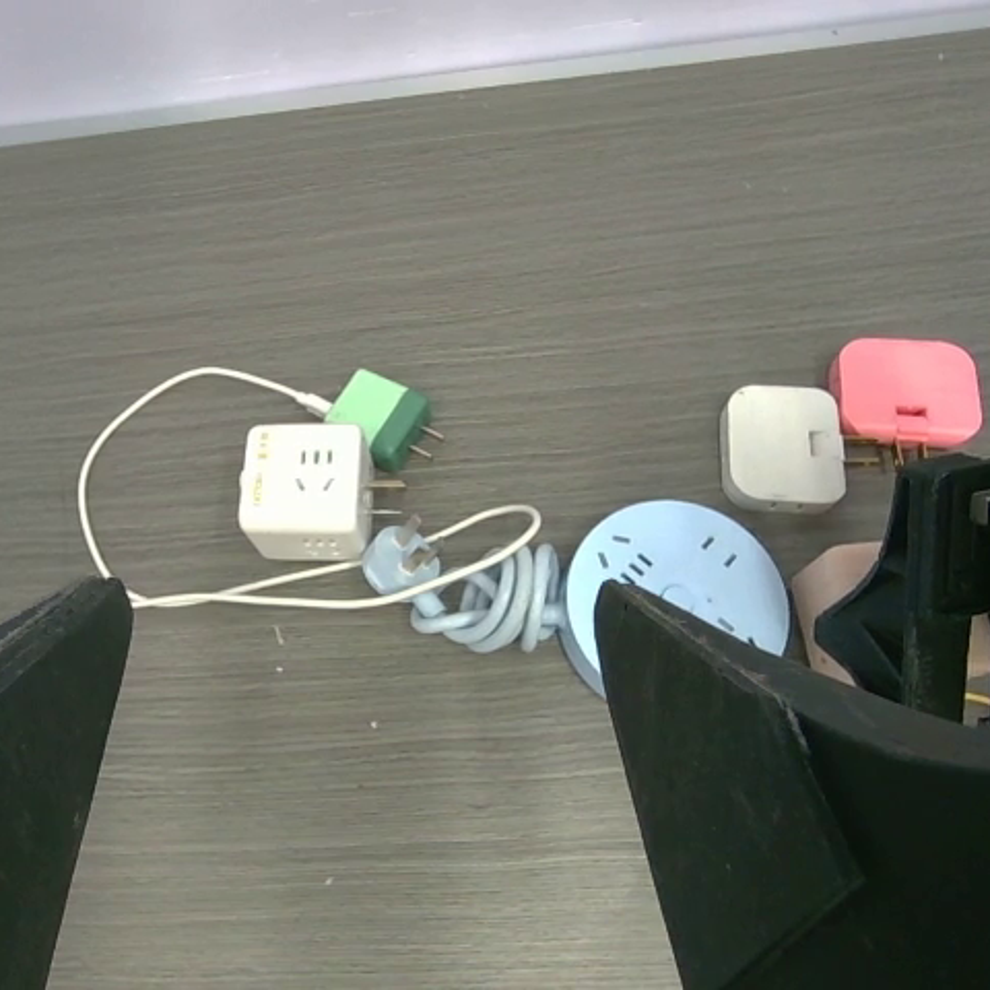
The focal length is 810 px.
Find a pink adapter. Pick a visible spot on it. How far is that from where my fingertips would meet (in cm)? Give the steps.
Where the fingertips would meet: at (361, 598), depth ≈ 14.9 cm
Pink adapter: at (902, 390), depth ≈ 40.7 cm
Ahead = object depth − fingertip depth = 40.7 − 14.9 = 25.8 cm
Right of the fingertips ≈ 26.9 cm
Down from the fingertips ≈ -7.3 cm
Distance = √(ahead² + right² + down²) = √(25.8² + 26.9² + (-7.3)²) = 38.0 cm
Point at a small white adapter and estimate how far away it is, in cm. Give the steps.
Pixel: (782, 444)
Edge pixels: (720, 449), (842, 449)
Apparent span = 842 − 720 = 122 px
Real span ≈ 5.9 cm
Depth = focal length × real span / apparent span = 810 × 5.9 / 122 = 39.2 cm
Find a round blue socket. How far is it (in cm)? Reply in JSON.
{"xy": [681, 551], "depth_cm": 37.7}
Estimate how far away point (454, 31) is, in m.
0.549
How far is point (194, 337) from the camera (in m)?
0.493
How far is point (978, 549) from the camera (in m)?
0.242
